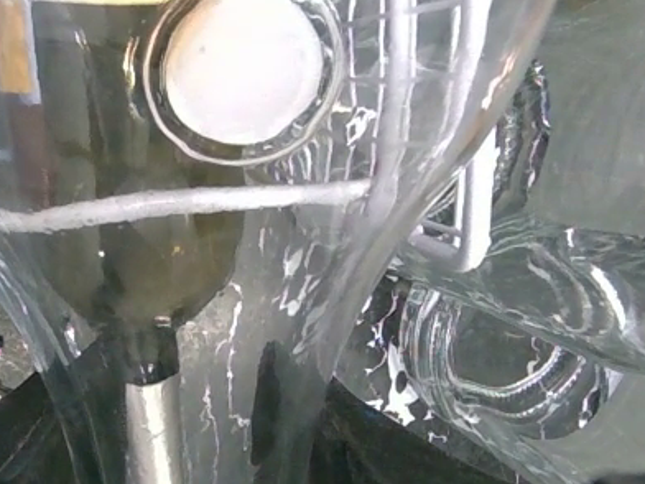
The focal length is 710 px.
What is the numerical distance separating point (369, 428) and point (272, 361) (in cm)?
1.7

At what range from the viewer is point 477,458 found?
33.9 centimetres

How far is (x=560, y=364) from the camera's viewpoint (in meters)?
0.343

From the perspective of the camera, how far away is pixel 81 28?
0.092 meters

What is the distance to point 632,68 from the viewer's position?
0.505ft

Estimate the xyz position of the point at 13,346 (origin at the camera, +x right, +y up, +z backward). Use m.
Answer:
(-0.107, -0.036, -0.232)

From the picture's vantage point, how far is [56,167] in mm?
92

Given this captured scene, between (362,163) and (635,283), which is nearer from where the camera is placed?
(362,163)

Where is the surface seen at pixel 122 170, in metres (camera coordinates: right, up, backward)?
(-0.027, 0.010, -0.095)

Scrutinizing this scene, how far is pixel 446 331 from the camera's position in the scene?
1.019 ft

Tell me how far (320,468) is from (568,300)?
0.107 m

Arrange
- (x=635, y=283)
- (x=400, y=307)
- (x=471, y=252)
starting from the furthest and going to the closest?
(x=400, y=307), (x=635, y=283), (x=471, y=252)

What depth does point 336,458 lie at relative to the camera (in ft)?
0.281

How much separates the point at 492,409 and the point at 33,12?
0.934 ft

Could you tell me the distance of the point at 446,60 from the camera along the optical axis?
0.357ft

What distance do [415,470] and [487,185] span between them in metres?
0.055

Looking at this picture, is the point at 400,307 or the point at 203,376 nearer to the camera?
the point at 203,376

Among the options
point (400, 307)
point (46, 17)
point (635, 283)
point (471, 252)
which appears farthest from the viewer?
point (400, 307)

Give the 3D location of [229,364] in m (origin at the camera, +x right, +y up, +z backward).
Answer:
(-0.013, -0.018, -0.101)

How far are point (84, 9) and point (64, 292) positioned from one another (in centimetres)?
3.8

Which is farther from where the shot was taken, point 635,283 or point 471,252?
point 635,283

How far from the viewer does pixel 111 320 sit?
9.5 cm

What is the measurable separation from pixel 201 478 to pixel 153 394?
0.047 ft
